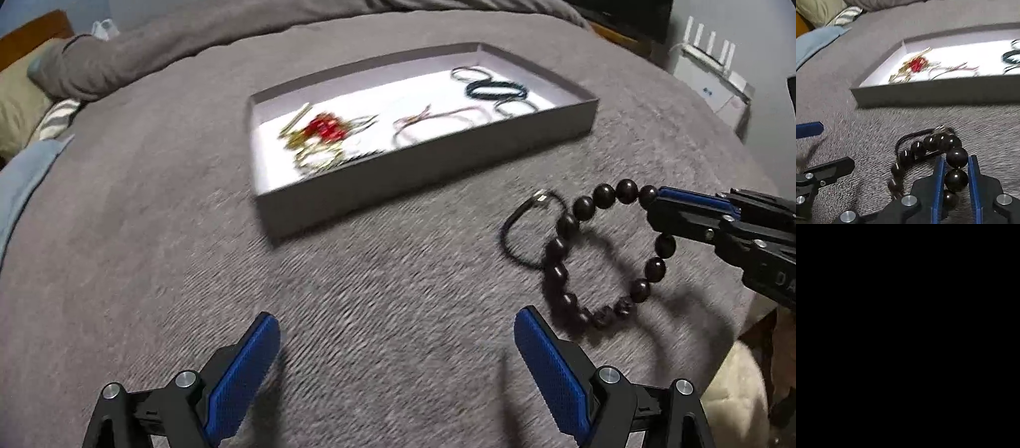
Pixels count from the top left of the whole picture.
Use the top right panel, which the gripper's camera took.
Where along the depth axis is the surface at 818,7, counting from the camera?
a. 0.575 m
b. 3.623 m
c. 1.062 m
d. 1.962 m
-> c.
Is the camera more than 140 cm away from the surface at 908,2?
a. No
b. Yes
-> a.
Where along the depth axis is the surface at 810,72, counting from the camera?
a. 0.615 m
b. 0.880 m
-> a.
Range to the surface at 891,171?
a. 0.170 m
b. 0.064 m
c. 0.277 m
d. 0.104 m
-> a.
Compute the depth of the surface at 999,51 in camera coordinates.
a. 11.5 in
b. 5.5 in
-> a.
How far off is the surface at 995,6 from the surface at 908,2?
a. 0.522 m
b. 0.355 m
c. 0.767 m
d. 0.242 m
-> a.
